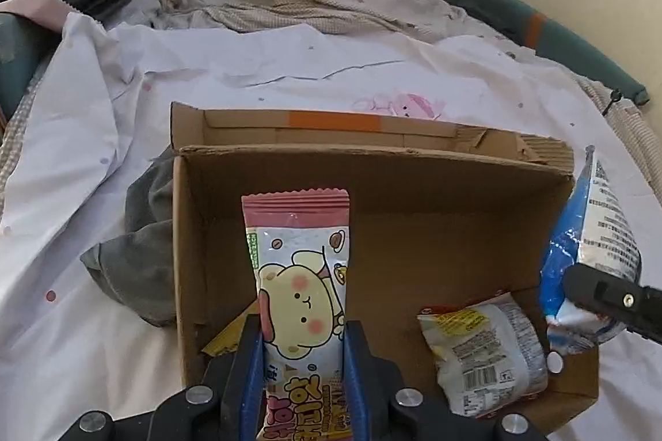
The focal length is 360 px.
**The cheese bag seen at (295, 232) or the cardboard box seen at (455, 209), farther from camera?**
The cardboard box.

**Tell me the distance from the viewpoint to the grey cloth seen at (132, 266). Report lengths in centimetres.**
25.4 centimetres.

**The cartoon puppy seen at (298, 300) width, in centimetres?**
2.5 centimetres.

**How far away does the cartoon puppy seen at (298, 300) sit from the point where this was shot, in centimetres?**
10.9 centimetres.

